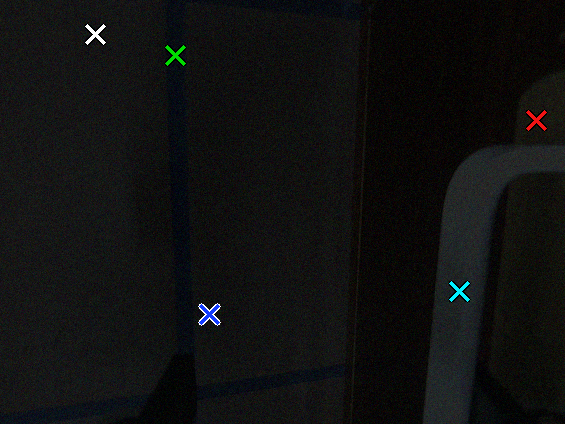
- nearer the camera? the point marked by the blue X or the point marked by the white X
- The point marked by the white X
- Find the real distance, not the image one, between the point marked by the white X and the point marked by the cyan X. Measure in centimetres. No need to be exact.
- 21 centimeters
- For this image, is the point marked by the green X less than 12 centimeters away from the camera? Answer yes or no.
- No
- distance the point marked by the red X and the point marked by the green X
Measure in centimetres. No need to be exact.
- 18 centimeters
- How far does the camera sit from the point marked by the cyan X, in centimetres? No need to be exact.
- 13 centimeters
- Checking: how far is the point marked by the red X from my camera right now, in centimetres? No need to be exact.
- 14 centimeters
